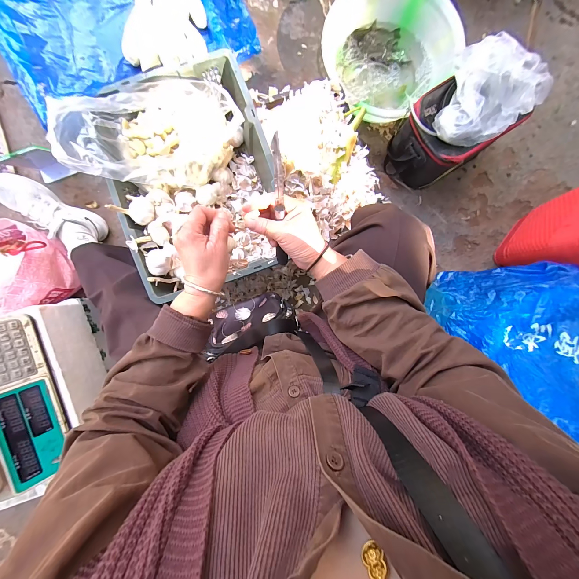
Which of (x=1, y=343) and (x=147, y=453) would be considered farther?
(x=1, y=343)

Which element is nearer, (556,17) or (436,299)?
(436,299)

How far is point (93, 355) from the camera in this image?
64.2 centimetres

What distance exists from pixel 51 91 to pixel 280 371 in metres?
1.073

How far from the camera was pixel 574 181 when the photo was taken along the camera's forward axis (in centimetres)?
82.2

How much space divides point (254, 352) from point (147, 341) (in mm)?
150

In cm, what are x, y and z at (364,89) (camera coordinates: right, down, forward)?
(23.2, -61.7, 78.2)

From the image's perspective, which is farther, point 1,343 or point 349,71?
point 349,71

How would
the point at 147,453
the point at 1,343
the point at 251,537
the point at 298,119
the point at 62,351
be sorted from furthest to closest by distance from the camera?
the point at 298,119, the point at 62,351, the point at 1,343, the point at 147,453, the point at 251,537

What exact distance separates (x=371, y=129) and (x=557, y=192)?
64.5 centimetres

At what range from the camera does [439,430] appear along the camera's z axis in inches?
7.38

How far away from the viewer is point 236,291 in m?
0.810

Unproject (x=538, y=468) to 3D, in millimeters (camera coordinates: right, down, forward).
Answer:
(153, 110, 155)

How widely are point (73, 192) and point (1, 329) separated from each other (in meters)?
0.512

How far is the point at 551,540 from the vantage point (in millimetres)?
127

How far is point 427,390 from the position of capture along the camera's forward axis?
26.7cm

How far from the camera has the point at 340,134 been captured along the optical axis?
2.196 ft

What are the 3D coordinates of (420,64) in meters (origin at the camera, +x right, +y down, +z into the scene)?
(0.419, -0.719, 0.807)

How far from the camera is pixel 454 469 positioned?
163 millimetres

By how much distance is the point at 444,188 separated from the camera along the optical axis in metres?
0.828

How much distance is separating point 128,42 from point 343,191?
80.3cm

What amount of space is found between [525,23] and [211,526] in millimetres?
1467

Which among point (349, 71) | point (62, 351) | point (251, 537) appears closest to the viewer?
point (251, 537)
